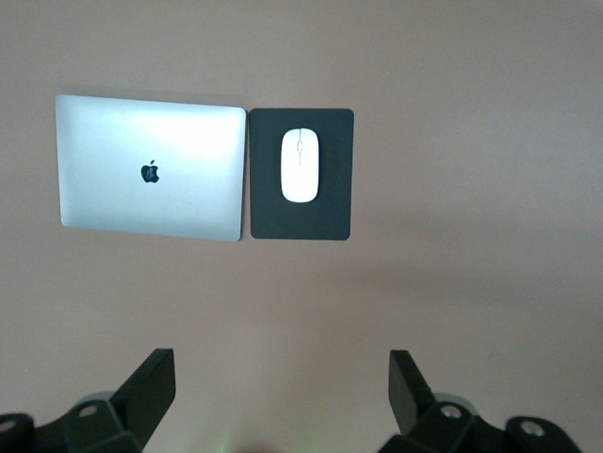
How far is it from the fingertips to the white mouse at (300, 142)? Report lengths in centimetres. Around 44.3 cm.
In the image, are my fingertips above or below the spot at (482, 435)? Above.
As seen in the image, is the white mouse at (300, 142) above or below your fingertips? Above.
